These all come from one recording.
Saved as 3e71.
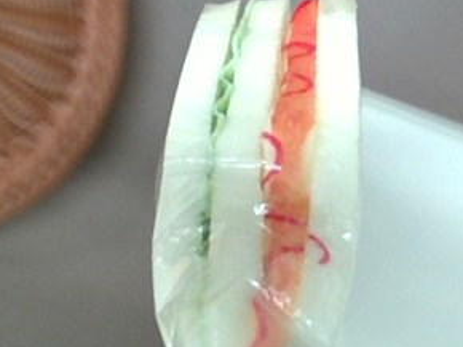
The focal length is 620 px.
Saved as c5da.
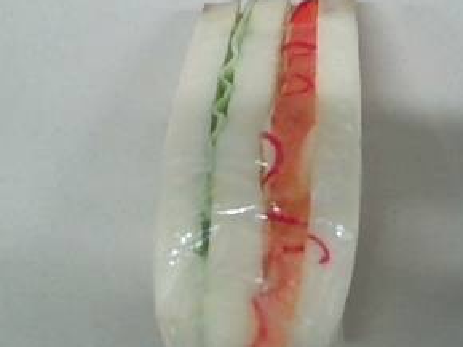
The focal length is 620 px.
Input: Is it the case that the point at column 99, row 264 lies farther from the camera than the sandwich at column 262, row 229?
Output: yes
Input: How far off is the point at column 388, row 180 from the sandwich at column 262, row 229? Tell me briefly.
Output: Straight line: 90mm.
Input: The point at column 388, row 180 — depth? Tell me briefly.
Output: Close to 211mm.
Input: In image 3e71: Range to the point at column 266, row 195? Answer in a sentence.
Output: Its depth is about 144mm.
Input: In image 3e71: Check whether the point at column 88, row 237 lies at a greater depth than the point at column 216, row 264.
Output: yes
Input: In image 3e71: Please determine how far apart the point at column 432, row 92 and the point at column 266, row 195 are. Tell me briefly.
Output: Roughly 307mm.
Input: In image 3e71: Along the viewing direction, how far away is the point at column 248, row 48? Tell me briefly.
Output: Roughly 174mm from the viewpoint.
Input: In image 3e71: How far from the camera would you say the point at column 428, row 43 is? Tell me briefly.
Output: 409mm or so.
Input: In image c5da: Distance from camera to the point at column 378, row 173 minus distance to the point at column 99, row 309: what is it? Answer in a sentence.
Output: My estimate is -36mm.
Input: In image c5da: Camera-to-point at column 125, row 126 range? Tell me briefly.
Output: Depth: 226mm.
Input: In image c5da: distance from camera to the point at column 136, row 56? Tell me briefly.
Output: 218mm, roughly.
